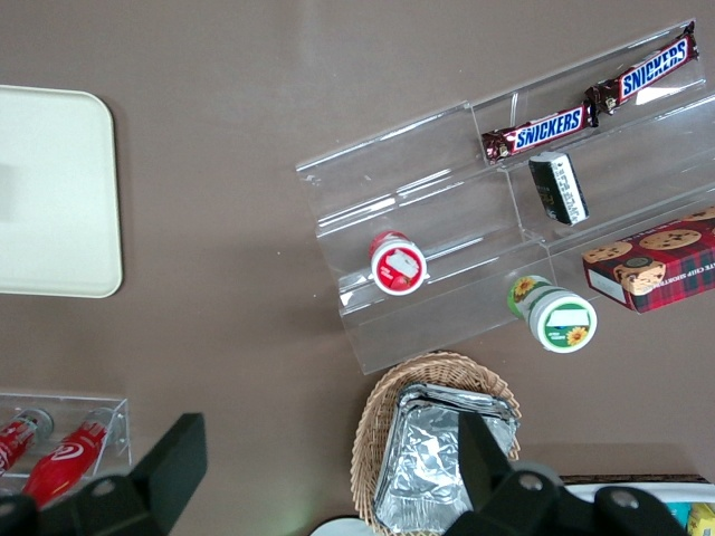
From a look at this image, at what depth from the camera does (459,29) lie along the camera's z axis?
52.2cm

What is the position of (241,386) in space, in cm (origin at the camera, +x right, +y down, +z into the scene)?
(-17.3, 17.3, 62.6)

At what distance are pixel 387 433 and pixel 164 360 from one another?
1.064 feet

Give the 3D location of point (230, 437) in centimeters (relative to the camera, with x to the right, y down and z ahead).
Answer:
(-19.3, 25.0, 64.3)

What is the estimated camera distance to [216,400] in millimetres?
630

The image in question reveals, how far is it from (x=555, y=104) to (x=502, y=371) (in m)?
0.360

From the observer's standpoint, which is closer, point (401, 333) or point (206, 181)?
point (401, 333)

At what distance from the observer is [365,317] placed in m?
0.562

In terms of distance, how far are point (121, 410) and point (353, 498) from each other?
13.76 inches

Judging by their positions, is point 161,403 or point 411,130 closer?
point 411,130

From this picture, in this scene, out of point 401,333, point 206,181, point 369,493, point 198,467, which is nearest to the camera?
point 198,467

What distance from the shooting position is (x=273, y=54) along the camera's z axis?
0.520 metres

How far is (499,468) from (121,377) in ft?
2.107

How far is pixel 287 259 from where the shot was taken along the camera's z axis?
1.915ft

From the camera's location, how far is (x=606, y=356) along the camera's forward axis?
630mm

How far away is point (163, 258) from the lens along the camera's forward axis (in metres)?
0.579

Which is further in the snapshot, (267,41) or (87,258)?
(87,258)

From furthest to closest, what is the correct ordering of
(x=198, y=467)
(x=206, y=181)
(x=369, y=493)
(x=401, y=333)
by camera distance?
1. (x=369, y=493)
2. (x=206, y=181)
3. (x=401, y=333)
4. (x=198, y=467)

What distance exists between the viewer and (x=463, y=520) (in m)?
0.090

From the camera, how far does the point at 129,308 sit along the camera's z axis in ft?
1.953

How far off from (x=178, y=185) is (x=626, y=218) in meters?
0.566

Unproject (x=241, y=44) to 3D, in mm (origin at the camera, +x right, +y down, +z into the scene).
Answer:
(-142, -256, 516)

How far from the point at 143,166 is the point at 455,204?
392 mm
